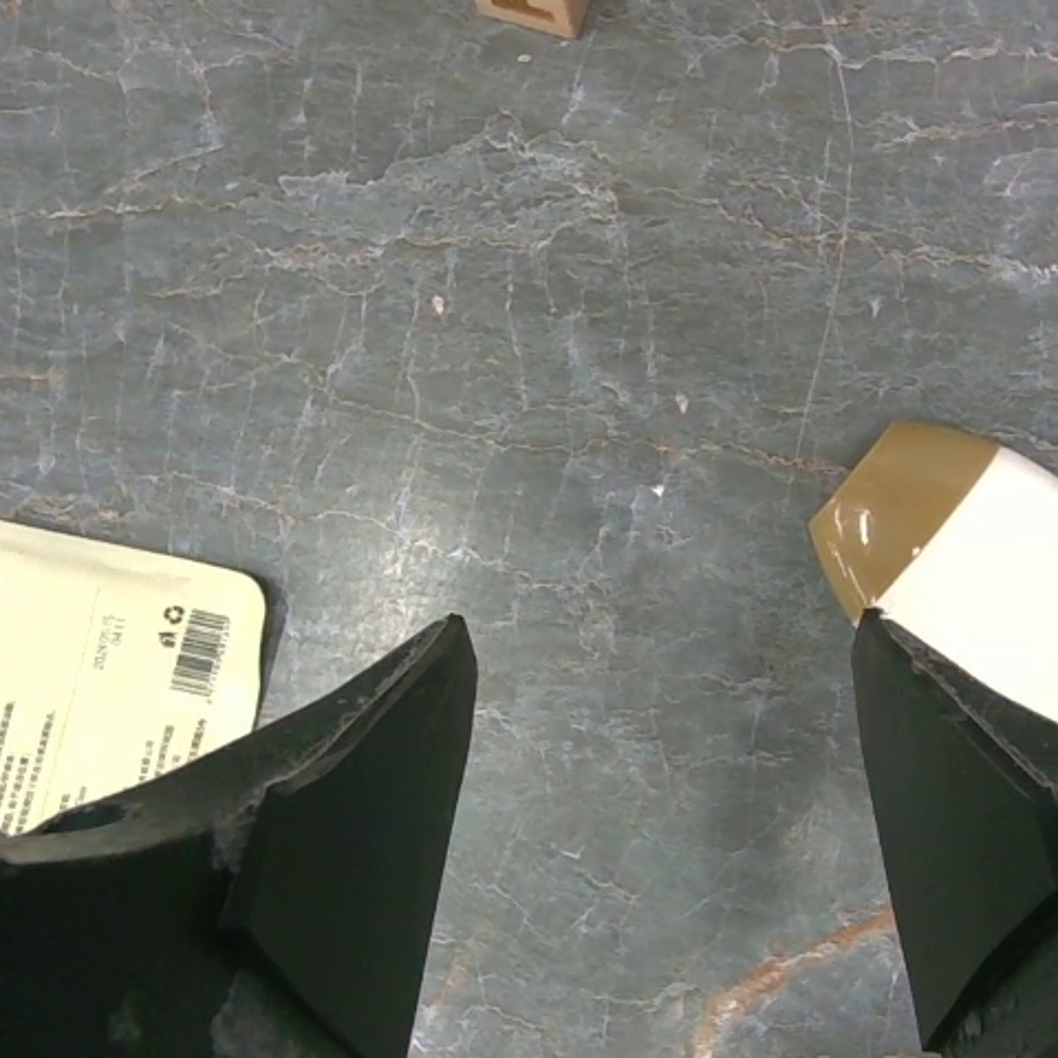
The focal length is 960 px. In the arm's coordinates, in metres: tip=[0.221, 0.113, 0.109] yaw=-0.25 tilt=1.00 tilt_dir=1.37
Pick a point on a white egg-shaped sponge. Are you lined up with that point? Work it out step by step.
White egg-shaped sponge: pixel (1045, 598)
Where the gripper would land, going straight down: (692, 639)
Offset right in the image ≈ 0.083 m
Offset up in the image ≈ 0.010 m
Image right, in the arm's axes = (cos(yaw), sin(yaw)) = (cos(-0.25), sin(-0.25)) = (0.969, -0.247)
Image up, in the arm's axes = (-sin(yaw), cos(yaw)) = (0.247, 0.969)
Move = offset right × image right + offset up × image up = 0.083 × (0.969, -0.247) + 0.010 × (0.247, 0.969) = (0.083, -0.011) m
Goal = tip + move = (0.221, 0.113) + (0.083, -0.011) = (0.304, 0.102) m
Length of the move = √(0.083² + (-0.011)²) = 0.084 m
Lined up (within 0.02 m)? 0.084 ≥ 0.02, so no
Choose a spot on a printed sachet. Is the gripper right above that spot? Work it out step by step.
Printed sachet: pixel (29, 686)
Where the gripper would land, going straight down: (692, 639)
Offset right in the image ≈ -0.180 m
Offset up in the image ≈ -0.014 m
Image right, in the arm's axes = (cos(yaw), sin(yaw)) = (cos(-0.25), sin(-0.25)) = (0.969, -0.247)
Image up, in the arm's axes = (-sin(yaw), cos(yaw)) = (0.247, 0.969)
Move = offset right × image right + offset up × image up = -0.180 × (0.969, -0.247) + (-0.014) × (0.247, 0.969) = (-0.178, 0.031) m
Goal = tip + move = (0.221, 0.113) + (-0.178, 0.031) = (0.043, 0.144) m
Length of the move = √((-0.178)² + 0.031²) = 0.181 m
Lined up (within 0.02 m)? 0.181 ≥ 0.02, so no
